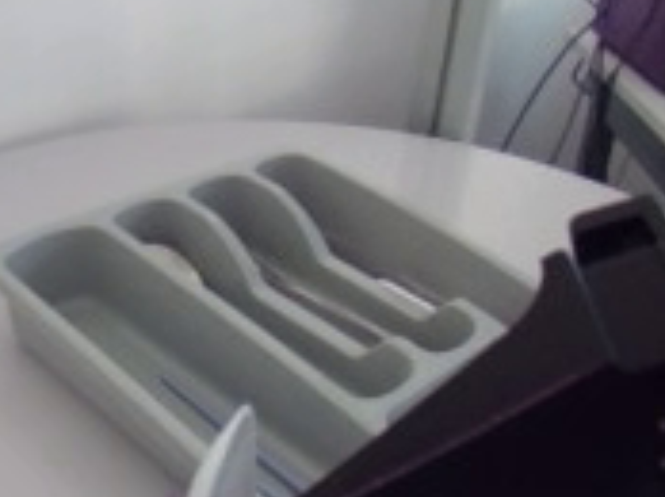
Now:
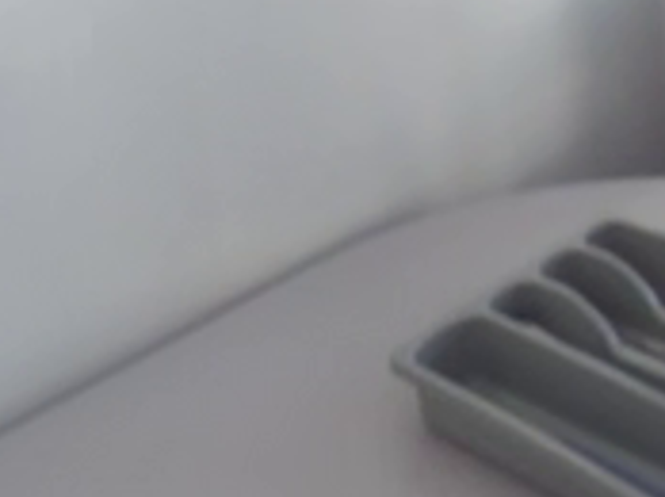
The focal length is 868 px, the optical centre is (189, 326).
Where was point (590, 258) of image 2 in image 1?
[256, 188]
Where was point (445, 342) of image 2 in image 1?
[48, 250]
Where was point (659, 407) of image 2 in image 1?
[269, 357]
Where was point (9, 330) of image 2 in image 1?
out of view
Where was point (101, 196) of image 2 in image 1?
out of view
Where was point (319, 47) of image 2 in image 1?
out of view
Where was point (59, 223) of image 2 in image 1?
out of view
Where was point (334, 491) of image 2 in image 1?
out of view
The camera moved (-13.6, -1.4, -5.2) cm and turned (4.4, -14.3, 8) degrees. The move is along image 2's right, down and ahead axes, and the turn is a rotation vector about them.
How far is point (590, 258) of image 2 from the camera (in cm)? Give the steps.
In image 1: (256, 188)
Lens distortion: too large to triangulate
Depth ≈ 64.4 cm
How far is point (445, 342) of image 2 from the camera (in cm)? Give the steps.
In image 1: (48, 250)
Lens distortion: too large to triangulate
Depth ≈ 60.1 cm
